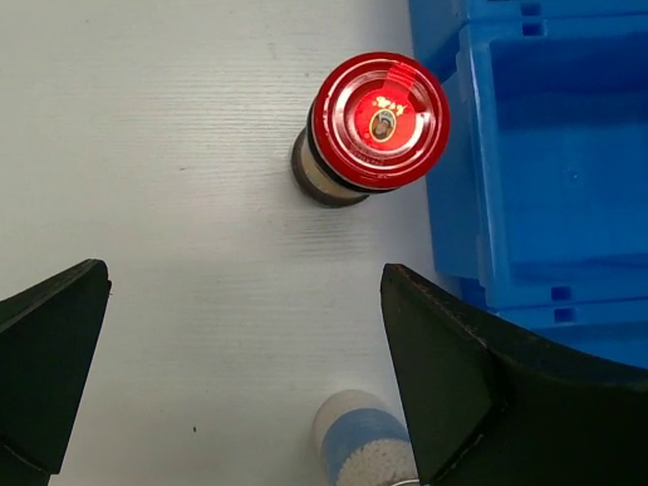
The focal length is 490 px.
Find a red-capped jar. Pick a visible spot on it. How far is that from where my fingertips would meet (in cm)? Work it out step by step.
Where the fingertips would meet: pixel (241, 273), depth ≈ 14.9 cm
Red-capped jar: pixel (376, 132), depth ≈ 23.3 cm
Forward = object depth - fingertip depth = 23.3 - 14.9 = 8.4 cm
Right of the fingertips ≈ 6.1 cm
Down from the fingertips ≈ -5.7 cm
Total distance = sqrt(forward^2 + right^2 + down^2) = sqrt(8.4^2 + 6.1^2 + (-5.7)^2) = 11.8 cm
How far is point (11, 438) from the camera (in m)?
0.095
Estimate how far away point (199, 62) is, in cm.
36.9
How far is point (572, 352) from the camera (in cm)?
8.1
